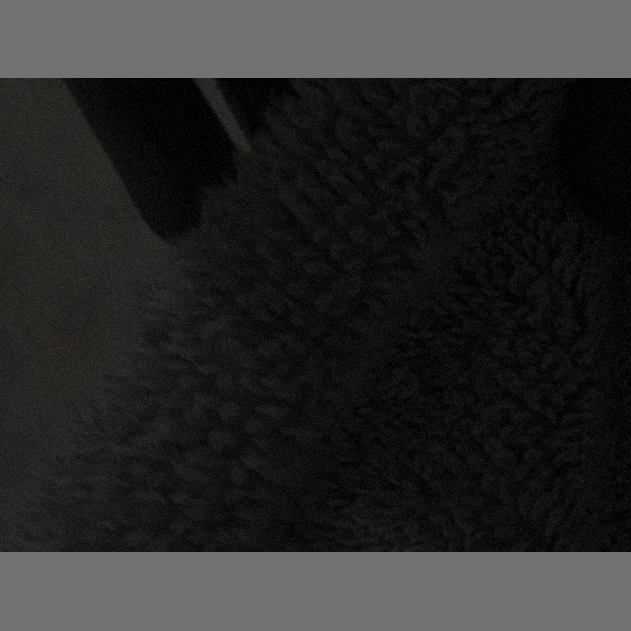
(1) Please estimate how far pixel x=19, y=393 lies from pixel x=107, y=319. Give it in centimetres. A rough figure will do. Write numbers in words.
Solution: six centimetres
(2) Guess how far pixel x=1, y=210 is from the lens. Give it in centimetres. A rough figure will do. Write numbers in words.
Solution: fifty centimetres
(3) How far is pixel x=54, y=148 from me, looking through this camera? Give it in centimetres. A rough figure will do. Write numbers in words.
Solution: fifty centimetres
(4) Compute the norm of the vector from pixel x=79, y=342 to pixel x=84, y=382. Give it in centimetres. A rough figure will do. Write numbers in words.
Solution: two centimetres
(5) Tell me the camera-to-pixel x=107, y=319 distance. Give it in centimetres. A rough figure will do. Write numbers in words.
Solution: fifty-two centimetres
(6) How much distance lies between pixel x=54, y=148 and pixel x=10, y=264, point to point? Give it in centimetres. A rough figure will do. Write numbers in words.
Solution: seven centimetres
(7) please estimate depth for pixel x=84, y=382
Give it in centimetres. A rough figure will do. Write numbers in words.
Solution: fifty-two centimetres
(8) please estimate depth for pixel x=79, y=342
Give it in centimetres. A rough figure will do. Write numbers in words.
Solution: fifty-two centimetres
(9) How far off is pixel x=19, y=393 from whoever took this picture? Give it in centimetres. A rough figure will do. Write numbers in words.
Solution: fifty-one centimetres
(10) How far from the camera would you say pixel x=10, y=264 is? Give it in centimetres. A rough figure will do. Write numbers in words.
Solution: fifty centimetres
